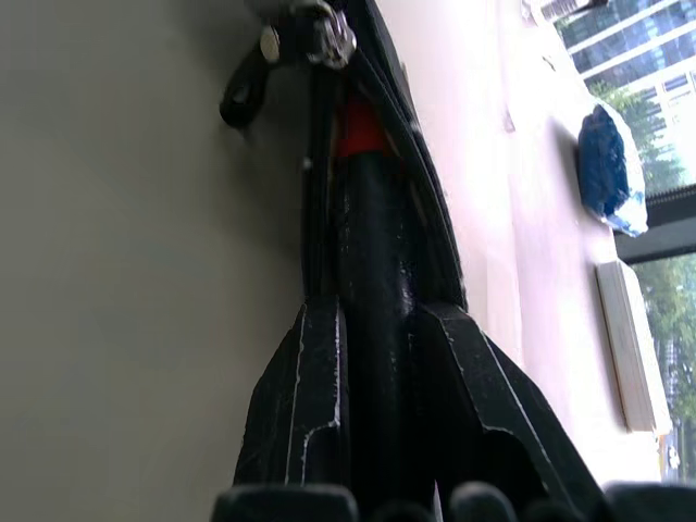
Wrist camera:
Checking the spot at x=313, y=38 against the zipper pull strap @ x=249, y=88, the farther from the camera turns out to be the zipper pull strap @ x=249, y=88.
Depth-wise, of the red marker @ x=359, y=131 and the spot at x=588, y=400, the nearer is the red marker @ x=359, y=131.
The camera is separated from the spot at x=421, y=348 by 8.5 cm.
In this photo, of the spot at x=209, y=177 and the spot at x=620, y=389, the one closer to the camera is the spot at x=209, y=177.
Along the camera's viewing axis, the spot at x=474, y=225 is 25.1 cm out.
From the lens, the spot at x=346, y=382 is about 6.6 cm away.
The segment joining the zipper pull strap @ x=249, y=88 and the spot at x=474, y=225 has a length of 16.0 cm.
